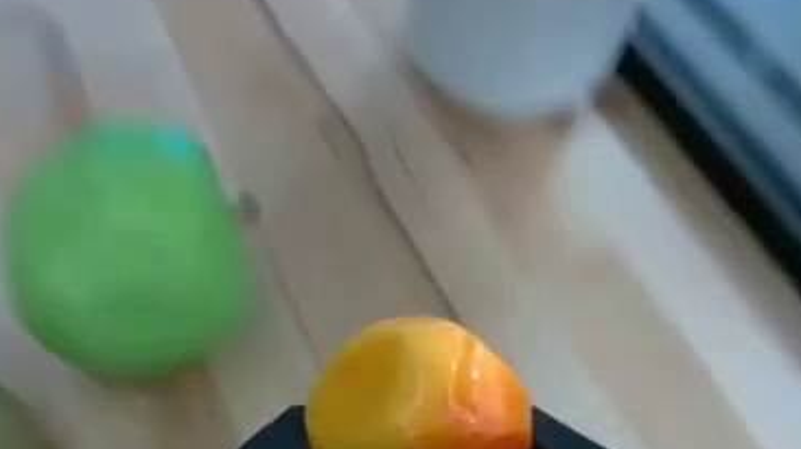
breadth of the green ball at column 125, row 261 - 6.8 cm
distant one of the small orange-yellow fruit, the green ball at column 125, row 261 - the green ball
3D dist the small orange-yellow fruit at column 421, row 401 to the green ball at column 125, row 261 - 13.0 cm
